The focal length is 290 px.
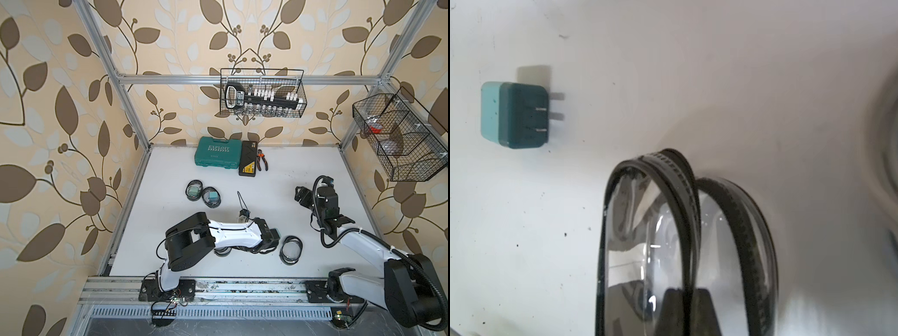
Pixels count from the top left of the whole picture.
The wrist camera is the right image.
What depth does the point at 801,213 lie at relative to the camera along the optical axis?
0.114 meters

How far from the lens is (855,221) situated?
10.4cm

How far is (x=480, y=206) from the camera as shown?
285 mm

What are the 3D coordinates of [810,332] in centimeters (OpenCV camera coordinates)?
(5.5, 6.1, 11.9)

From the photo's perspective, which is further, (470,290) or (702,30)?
(470,290)

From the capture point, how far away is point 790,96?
11.0cm

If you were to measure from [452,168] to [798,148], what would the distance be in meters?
0.345

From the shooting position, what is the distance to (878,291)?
10.3 cm

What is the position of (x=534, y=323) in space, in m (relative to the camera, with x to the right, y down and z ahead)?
(-0.110, 0.113, 0.246)

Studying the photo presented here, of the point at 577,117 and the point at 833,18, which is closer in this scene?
the point at 833,18

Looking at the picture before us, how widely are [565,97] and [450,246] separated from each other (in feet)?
0.835

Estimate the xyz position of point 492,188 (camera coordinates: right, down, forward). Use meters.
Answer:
(-0.160, 0.015, 0.267)

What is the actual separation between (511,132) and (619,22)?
99 millimetres

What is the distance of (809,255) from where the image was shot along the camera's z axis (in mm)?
115

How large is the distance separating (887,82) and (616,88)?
0.128 m

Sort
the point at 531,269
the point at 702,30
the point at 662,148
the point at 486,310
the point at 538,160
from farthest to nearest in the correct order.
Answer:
the point at 486,310, the point at 531,269, the point at 538,160, the point at 662,148, the point at 702,30

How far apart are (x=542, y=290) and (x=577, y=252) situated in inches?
2.23

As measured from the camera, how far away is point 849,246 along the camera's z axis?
106mm

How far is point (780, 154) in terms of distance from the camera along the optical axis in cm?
11.6

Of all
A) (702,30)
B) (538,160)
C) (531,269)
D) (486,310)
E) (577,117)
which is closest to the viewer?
(702,30)

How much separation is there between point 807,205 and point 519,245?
22.7 centimetres

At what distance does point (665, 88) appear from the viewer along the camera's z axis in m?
0.144

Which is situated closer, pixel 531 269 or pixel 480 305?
pixel 531 269
